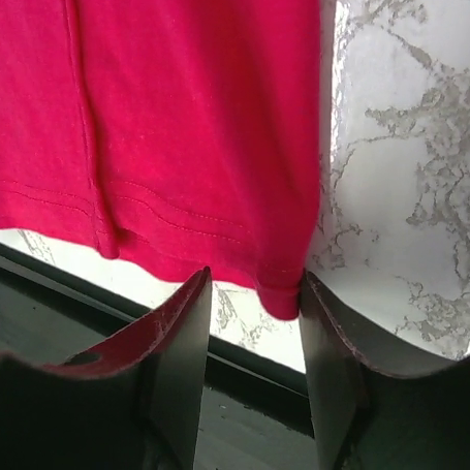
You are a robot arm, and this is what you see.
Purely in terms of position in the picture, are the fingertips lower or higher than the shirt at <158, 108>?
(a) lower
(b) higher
a
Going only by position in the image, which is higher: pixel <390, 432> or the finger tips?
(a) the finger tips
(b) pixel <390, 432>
a
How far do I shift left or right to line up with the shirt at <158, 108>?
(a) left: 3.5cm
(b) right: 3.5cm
a
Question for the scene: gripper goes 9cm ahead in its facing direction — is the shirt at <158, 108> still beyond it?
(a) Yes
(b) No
b
